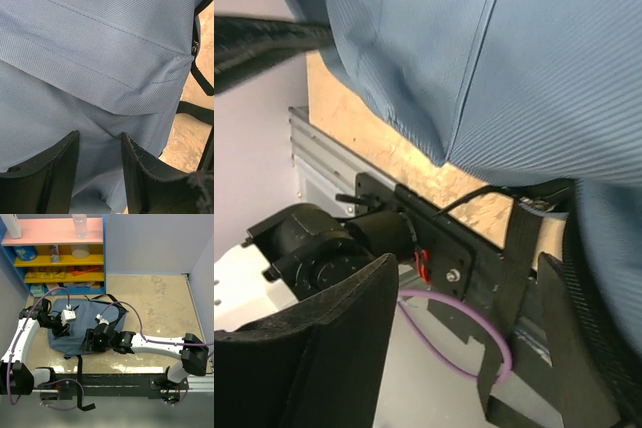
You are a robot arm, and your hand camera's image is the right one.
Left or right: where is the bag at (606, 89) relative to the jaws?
Easy: right.
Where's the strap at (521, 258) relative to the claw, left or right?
Looks like right.
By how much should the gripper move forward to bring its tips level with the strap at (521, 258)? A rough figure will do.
Roughly 3 in.
